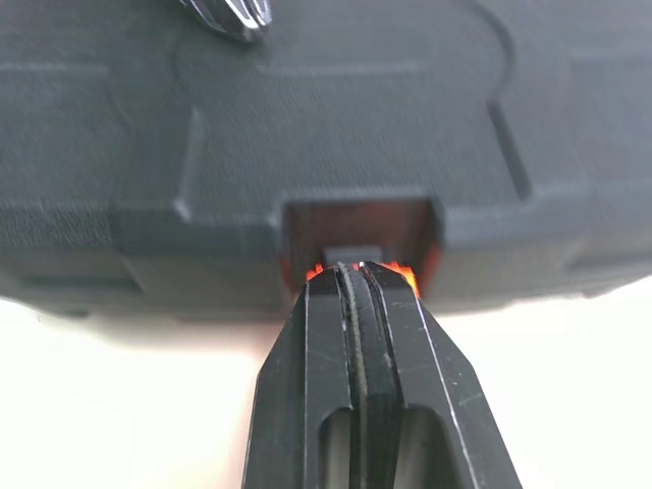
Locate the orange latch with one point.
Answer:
[408,272]

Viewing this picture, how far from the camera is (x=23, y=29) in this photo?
0.12m

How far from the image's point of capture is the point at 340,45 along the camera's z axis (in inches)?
4.50

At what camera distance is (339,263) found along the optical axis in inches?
3.48

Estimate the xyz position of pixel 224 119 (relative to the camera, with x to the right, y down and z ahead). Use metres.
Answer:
(-0.025, -0.032, 0.100)

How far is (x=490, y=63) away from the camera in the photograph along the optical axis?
11.0 cm

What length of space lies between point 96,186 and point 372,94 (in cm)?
7.1

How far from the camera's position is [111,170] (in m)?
0.09

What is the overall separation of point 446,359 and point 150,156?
0.258 feet

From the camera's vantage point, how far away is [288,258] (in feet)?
0.30

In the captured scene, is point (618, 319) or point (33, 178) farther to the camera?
point (618, 319)

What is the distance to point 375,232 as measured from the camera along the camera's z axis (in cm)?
9.4

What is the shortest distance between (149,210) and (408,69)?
0.08 metres

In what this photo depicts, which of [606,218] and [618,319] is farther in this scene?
[618,319]

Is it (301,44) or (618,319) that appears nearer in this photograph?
(301,44)

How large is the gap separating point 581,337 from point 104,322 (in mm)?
175

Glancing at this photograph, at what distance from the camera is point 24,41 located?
0.383 feet

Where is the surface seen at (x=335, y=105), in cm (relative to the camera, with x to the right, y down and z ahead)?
(0.3, -3.5, 10.0)
